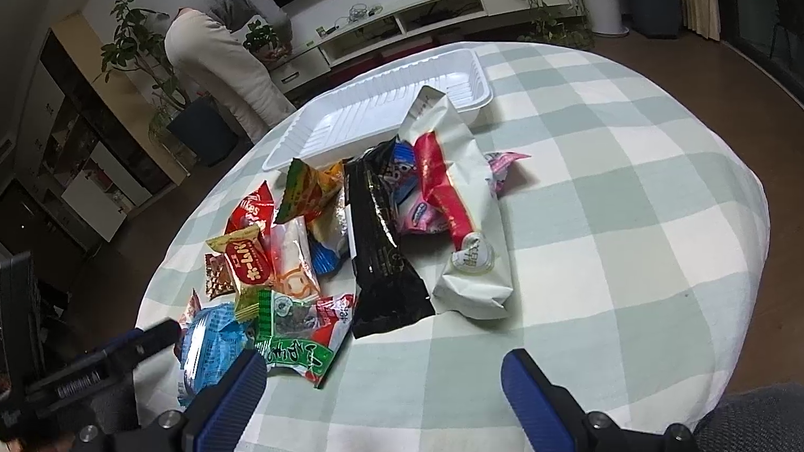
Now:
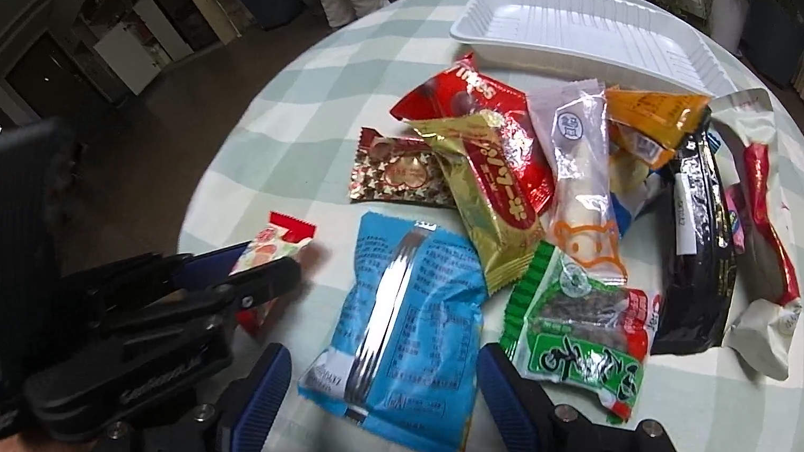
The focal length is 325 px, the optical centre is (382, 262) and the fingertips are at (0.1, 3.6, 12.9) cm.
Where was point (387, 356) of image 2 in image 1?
[199, 367]
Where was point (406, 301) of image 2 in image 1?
[205, 337]
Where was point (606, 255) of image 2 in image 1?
[306, 284]
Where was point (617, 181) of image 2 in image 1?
[320, 233]
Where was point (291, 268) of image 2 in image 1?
[171, 336]
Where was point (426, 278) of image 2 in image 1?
[215, 324]
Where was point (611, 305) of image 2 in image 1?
[308, 313]
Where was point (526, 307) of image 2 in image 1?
[269, 330]
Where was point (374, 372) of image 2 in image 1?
[193, 376]
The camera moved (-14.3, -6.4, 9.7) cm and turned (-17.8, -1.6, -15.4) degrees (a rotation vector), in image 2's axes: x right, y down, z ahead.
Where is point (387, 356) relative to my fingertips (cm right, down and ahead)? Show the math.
Match in image 1: (199, 367)
Lens distortion: too large to triangulate
Depth by eye: about 13.0 cm
Right of the camera = (x - centre x) * depth / focal length = (387 - 382) * 13.0 / 325 = 0.2 cm
Down from the camera = (y - centre y) * depth / focal length = (356 - 262) * 13.0 / 325 = 3.8 cm
Offset = (right, down, depth) - fingertips = (0.2, 3.8, 13.0) - (0.1, 3.6, 12.9) = (0.1, 0.2, 0.1) cm
Between the fingers? yes
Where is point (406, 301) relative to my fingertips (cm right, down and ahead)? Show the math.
Match in image 1: (205, 337)
Lens distortion: too large to triangulate
Depth by eye: about 13.3 cm
Right of the camera = (x - centre x) * depth / focal length = (406 - 382) * 13.3 / 325 = 1.0 cm
Down from the camera = (y - centre y) * depth / focal length = (301 - 262) * 13.3 / 325 = 1.6 cm
Offset = (right, down, depth) - fingertips = (1.0, 1.6, 13.3) - (0.1, 3.6, 12.9) = (0.9, -2.0, 0.4) cm
Between the fingers? no
